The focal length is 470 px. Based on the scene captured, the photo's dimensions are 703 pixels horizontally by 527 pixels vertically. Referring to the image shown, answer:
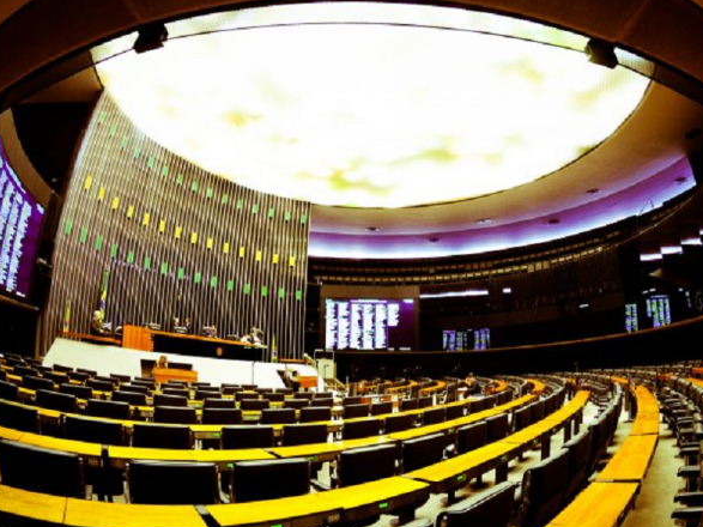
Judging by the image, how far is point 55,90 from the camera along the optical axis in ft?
38.1

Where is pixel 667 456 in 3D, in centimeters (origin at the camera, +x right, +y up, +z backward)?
(313, -192, -444)

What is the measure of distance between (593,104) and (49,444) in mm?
13331

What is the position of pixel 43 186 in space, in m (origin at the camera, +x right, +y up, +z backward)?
(-7.29, 1.84, -11.67)

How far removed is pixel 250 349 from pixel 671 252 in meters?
14.0

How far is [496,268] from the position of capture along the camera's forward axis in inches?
875

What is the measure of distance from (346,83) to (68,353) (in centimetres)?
878

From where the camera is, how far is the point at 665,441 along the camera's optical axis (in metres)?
5.24

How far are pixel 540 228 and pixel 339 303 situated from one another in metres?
9.90

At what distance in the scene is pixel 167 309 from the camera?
15.0m

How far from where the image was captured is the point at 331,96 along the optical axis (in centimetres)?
1250

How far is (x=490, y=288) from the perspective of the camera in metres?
21.3

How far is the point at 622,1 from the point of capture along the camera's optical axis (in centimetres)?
369

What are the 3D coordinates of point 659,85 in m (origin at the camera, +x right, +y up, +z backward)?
(6.95, 4.02, -10.10)

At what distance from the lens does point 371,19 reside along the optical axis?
814 centimetres

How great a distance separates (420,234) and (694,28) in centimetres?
1909

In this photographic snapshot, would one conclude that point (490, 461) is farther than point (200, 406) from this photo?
No

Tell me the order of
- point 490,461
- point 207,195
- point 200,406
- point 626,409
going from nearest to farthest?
1. point 490,461
2. point 200,406
3. point 626,409
4. point 207,195

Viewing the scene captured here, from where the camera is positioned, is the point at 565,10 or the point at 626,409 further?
the point at 626,409

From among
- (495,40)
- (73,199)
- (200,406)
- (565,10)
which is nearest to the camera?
(565,10)

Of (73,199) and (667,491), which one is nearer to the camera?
(667,491)

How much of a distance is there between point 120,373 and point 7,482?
27.4 feet

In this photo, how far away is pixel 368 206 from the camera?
63.3 feet
